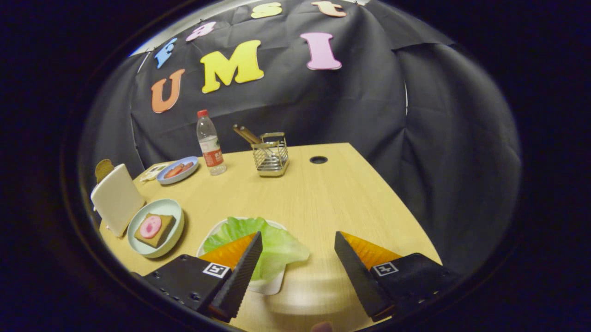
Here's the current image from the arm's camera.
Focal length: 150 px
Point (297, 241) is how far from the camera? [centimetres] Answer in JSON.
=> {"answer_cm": 18.3}
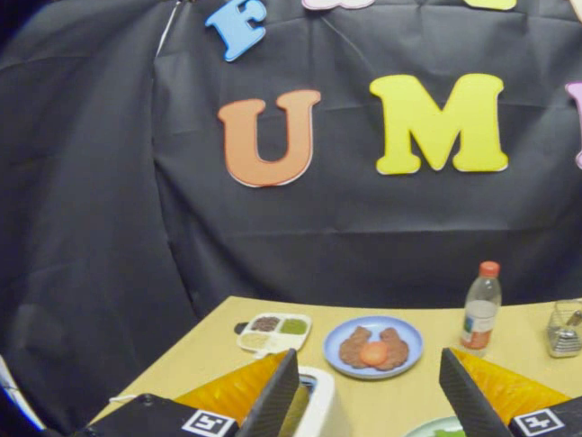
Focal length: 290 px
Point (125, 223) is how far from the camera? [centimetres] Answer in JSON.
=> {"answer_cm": 84.5}
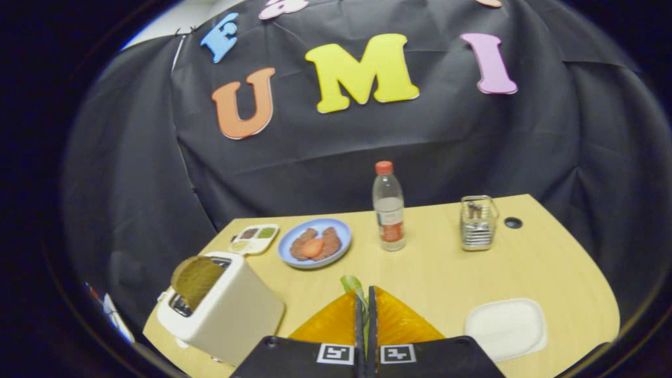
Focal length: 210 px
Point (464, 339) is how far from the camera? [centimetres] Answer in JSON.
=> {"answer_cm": 5.1}
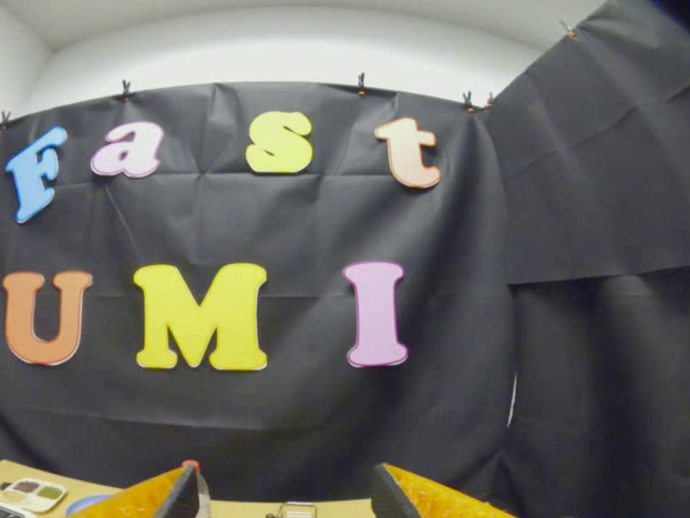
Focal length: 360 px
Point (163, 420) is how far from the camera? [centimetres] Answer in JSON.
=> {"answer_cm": 74.7}
